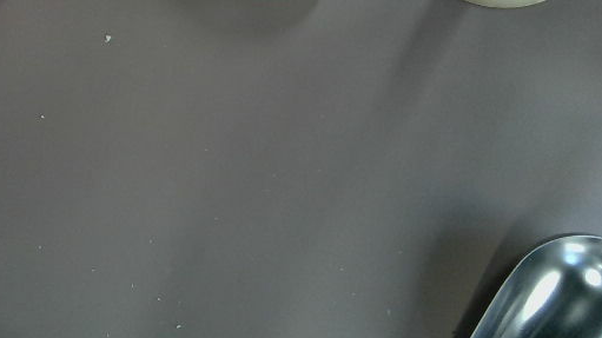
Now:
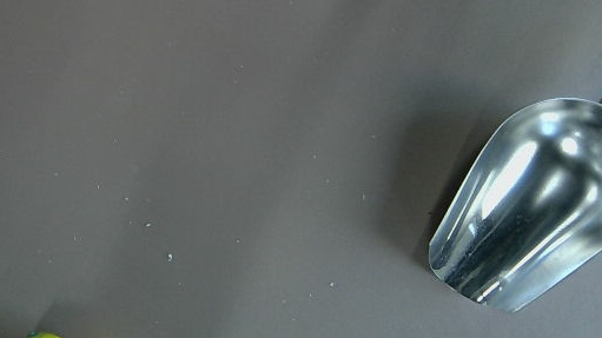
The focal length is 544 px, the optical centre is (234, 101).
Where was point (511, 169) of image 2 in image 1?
[536, 295]
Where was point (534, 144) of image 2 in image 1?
[558, 272]
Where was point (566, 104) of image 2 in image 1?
[591, 239]
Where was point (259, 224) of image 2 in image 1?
[286, 332]
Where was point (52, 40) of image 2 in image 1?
[96, 141]
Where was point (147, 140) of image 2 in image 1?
[181, 243]
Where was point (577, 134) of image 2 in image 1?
[601, 267]
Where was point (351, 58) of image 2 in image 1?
[380, 173]
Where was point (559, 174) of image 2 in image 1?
[582, 304]
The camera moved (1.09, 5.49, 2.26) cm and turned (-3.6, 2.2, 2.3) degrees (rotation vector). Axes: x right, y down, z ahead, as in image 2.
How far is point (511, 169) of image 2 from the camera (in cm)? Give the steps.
Match in image 1: (536, 295)
Lens distortion: small
With the camera's turn undone = (536, 295) rotated by (3.6, -2.2, -2.3) degrees = (510, 243)
Disparity in y = 243 - 169 = 74 px
Pixels from centre = 243 - 101 = 142 px
Depth = (focal length × move down - pixels from centre × move ahead) / disparity = (544 × 5.49 - 142 × 2.26) / 74 = (2986.56 - 320.92) / 74 = 2665.64 / 74 = 36.0 cm
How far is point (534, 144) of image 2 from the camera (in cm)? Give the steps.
Match in image 1: (558, 272)
Lens distortion: small
With the camera's turn undone = (558, 272) rotated by (3.6, -2.2, -2.3) degrees = (531, 220)
Disparity in y = 220 - 144 = 76 px
Pixels from centre = 220 - 101 = 119 px
Depth = (focal length × move down - pixels from centre × move ahead) / disparity = (544 × 5.49 - 119 × 2.26) / 76 = (2986.56 - 268.94) / 76 = 2717.62 / 76 = 35.8 cm
